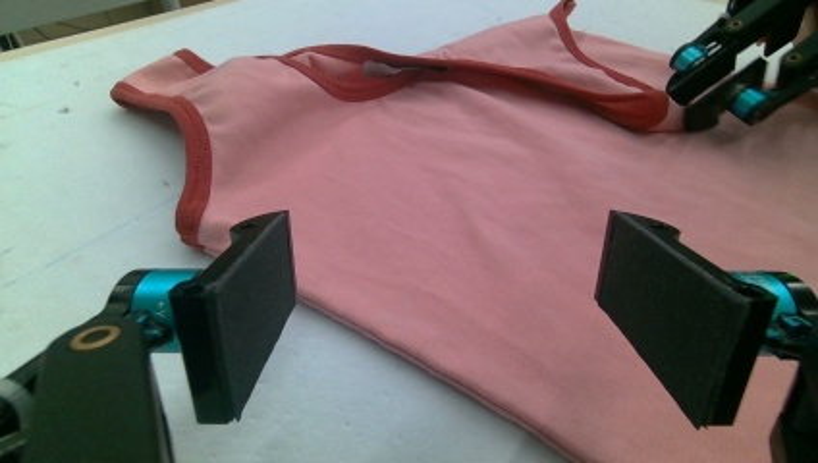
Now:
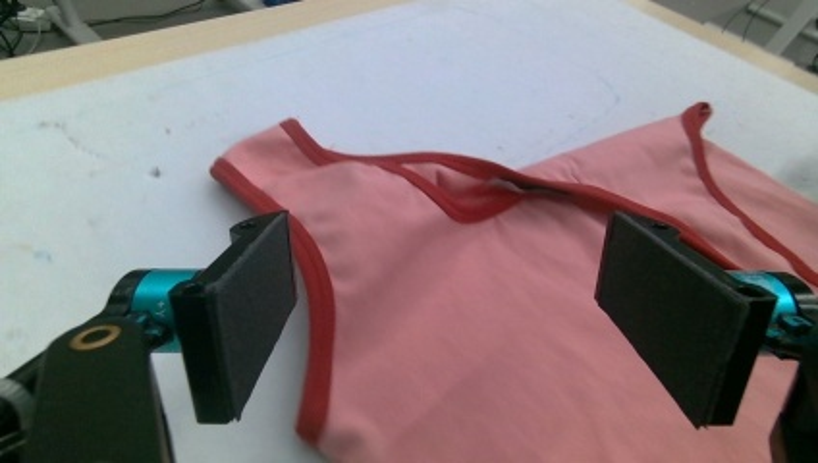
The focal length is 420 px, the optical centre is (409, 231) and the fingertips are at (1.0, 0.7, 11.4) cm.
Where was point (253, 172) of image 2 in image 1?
[149, 86]
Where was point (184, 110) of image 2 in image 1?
[92, 70]
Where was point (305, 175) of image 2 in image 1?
[194, 79]
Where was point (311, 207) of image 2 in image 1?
[200, 97]
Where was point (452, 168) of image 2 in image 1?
[326, 55]
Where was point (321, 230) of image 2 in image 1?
[208, 110]
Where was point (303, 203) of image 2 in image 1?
[193, 97]
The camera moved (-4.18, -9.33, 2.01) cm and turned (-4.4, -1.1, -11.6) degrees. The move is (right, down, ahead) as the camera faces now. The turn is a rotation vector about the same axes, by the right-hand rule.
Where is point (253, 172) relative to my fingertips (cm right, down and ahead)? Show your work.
Same point in image 1: (149, 86)
Lens distortion: small
Corrected for the turn = (149, 86) rotated by (4.4, 1.1, 11.6) degrees = (190, 0)
Shift in y = 0 - 172 = -172 px
Pixels from centre = 0 - 231 = -231 px
Depth = (focal length * move down - pixels from centre * move ahead) / shift = (420 * (-9.33) - (-231) * 2.01) / (-172) = (-3918.6 - (-464.31)) / (-172) = -3454.29 / (-172) = 20.1 cm
Right of the camera = (x - centre x) * depth / focal length = (253 - 409) * 20.1 / 420 = -7.5 cm
Down from the camera = (y - centre y) * depth / focal length = (172 - 231) * 20.1 / 420 = -2.8 cm
Offset = (right, down, depth) - fingertips = (-7.5, -2.8, 20.1) - (1.0, 0.7, 11.4) = (-8.5, -3.5, 8.7) cm
Between the fingers? no
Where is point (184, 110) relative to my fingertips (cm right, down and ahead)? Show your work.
Same point in image 1: (92, 70)
Lens distortion: small
Corrected for the turn = (92, 70) rotated by (4.4, 1.1, 11.6) degrees = (135, -28)
Shift in y = -28 - 110 = -138 px
Pixels from centre = -28 - 231 = -259 px
Depth = (focal length * move down - pixels from centre * move ahead) / shift = (420 * (-9.33) - (-259) * 2.01) / (-138) = (-3918.6 - (-520.59)) / (-138) = -3398.01 / (-138) = 24.6 cm
Right of the camera = (x - centre x) * depth / focal length = (184 - 409) * 24.6 / 420 = -13.2 cm
Down from the camera = (y - centre y) * depth / focal length = (110 - 231) * 24.6 / 420 = -7.1 cm
Offset = (right, down, depth) - fingertips = (-13.2, -7.1, 24.6) - (1.0, 0.7, 11.4) = (-14.2, -7.8, 13.2) cm
Between the fingers? no
